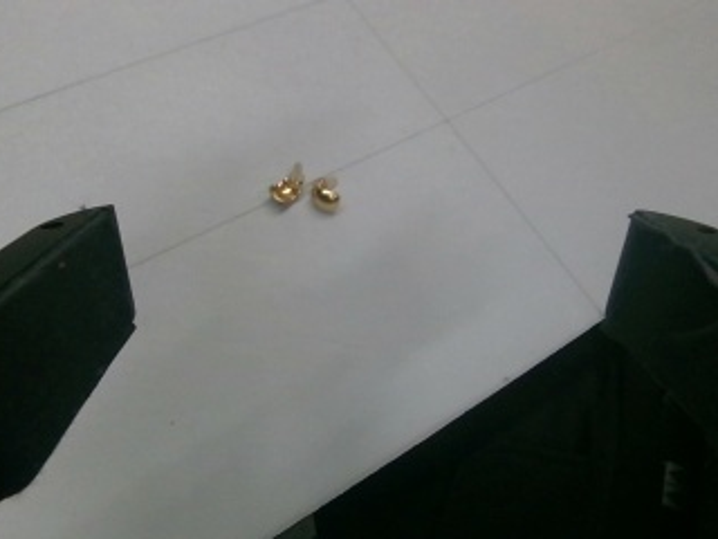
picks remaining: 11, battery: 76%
Q: Depth reading at the surface at 243,104?
A: roughly 21.3 cm
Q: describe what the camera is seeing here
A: Two small shiny gold pieces that look like stud earrings lie on a white surface with thin lines, between two dark gripper jaws.
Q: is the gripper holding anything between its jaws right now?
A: No, the jaws are open and nothing is gripped.
Q: What's the depth to the surface at 492,216?
A: roughly 20.5 cm
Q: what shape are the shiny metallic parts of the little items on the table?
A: Small and rounded, dome-like
Q: i need the depth for the surface at 97,333
A: roughly 7.8 cm
Q: quick check: the gold studs located at 330,198 or the surface at 137,317 closer to cam?
A: the surface at 137,317
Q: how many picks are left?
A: There are 11 picks remaining.
